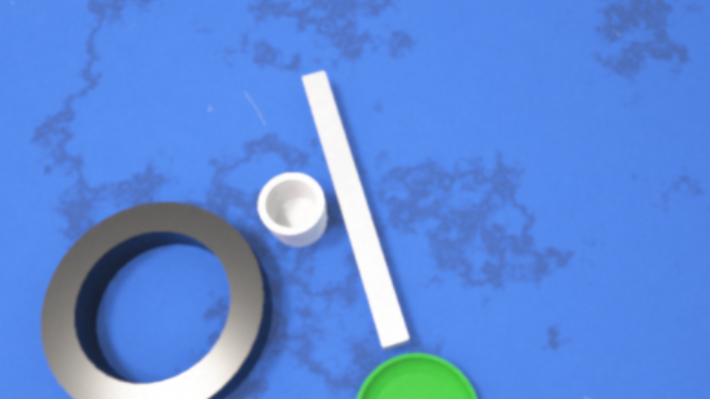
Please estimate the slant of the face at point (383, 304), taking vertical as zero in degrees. 90
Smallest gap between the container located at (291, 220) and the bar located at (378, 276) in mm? 8
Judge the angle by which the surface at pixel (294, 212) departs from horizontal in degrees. 0
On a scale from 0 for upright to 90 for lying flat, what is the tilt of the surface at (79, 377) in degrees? 90
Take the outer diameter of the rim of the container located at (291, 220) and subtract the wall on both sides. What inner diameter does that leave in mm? 27
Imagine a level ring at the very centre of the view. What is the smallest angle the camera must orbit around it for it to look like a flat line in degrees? 68
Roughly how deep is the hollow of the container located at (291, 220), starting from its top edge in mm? 24
